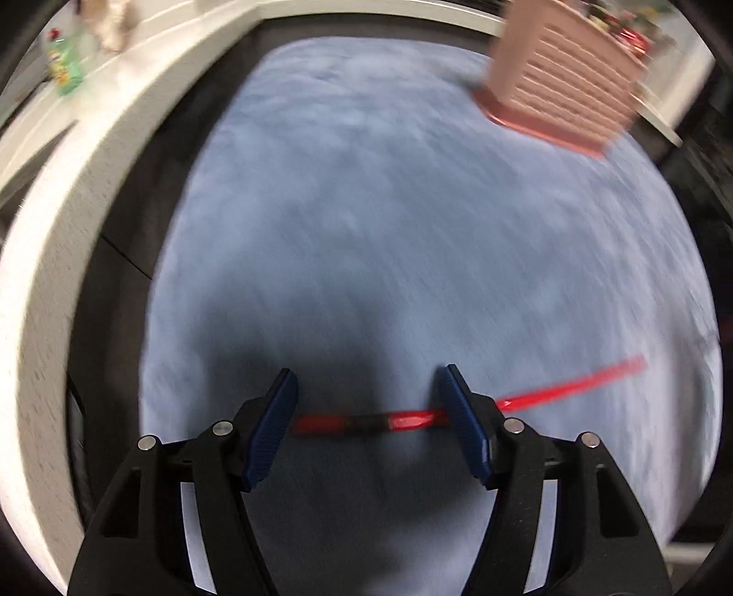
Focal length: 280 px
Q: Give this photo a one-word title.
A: Reaching
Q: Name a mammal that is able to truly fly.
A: A bat
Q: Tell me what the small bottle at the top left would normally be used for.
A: Holding liquid
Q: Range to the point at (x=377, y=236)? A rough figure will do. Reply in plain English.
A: It's 142 mm away.
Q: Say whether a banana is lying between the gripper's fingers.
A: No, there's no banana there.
